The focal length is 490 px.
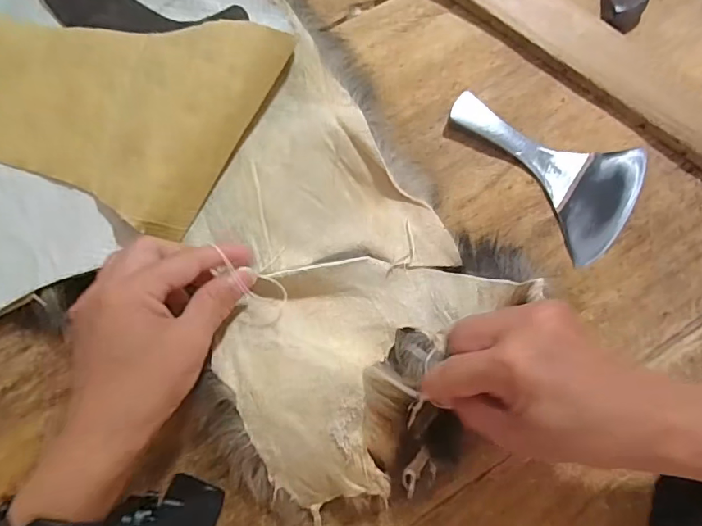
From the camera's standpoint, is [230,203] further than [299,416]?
Yes

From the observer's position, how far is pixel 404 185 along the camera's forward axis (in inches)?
11.92

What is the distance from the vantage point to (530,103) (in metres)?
0.330

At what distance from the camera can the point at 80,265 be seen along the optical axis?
321 mm

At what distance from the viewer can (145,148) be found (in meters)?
0.311

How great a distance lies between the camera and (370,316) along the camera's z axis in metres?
0.298

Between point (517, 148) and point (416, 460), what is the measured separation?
211 mm

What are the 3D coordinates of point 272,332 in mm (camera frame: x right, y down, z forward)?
(-46, 42, 304)

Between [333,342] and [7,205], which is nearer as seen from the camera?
[333,342]

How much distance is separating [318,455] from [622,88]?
0.308 meters

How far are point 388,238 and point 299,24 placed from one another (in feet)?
0.534

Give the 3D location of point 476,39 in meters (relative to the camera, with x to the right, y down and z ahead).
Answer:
(0.091, -0.160, 0.339)

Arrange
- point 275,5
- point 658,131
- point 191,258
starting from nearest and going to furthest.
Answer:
point 191,258, point 658,131, point 275,5

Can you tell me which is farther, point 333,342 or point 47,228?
point 47,228

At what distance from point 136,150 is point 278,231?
0.313 ft

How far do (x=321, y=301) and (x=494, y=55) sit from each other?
21.2 centimetres

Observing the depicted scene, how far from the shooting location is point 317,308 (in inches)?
12.09

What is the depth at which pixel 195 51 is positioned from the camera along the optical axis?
304mm

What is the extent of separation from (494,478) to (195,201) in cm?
25.3

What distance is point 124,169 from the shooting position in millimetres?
316

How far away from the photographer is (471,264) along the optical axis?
30.4 centimetres

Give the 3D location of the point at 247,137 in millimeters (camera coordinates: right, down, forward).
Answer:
(-65, -81, 326)

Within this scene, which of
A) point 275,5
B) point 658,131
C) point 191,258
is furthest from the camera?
point 275,5
